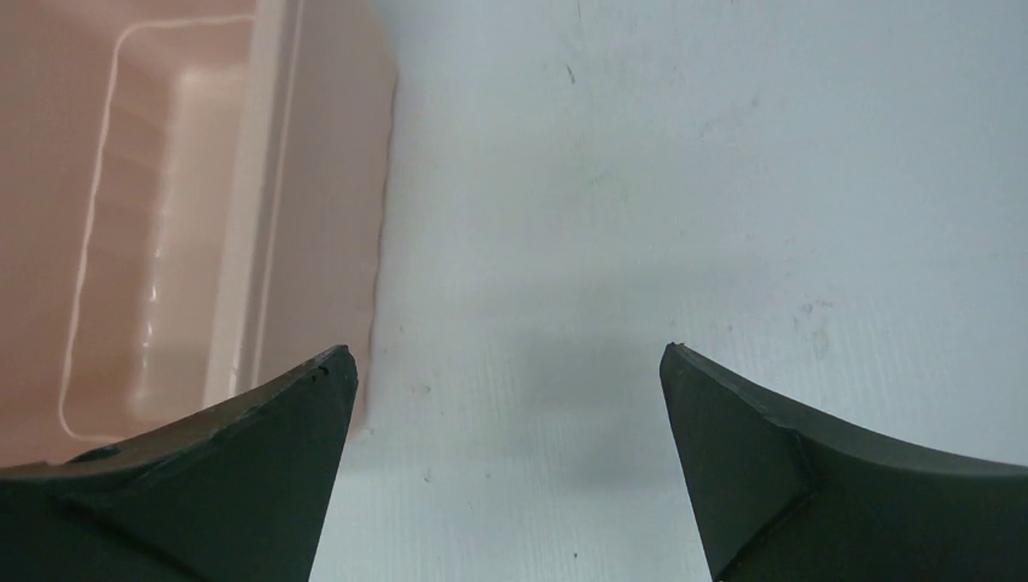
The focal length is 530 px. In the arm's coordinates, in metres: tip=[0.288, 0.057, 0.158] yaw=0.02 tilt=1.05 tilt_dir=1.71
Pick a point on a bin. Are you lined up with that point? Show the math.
Bin: pixel (327, 182)
Where the gripper would land, going straight down: (566, 367)
Error right in the image ≈ -0.094 m
Error up in the image ≈ 0.080 m
Image right, in the arm's axes = (cos(yaw), sin(yaw)) = (cos(0.02), sin(0.02)) = (1.000, 0.020)
Image up, in the arm's axes = (-sin(yaw), cos(yaw)) = (-0.020, 1.000)
Move = error right * image right + error up * image up = -0.094 * (1.000, 0.020) + 0.080 * (-0.020, 1.000) = (-0.096, 0.078) m
New position = tip + move = (0.288, 0.057) + (-0.096, 0.078) = (0.192, 0.135) m
Distance to move = sqrt((-0.096)^2 + 0.078^2) = 0.124 m
Lined up (within 0.02 m)? 0.124 >= 0.02, so no
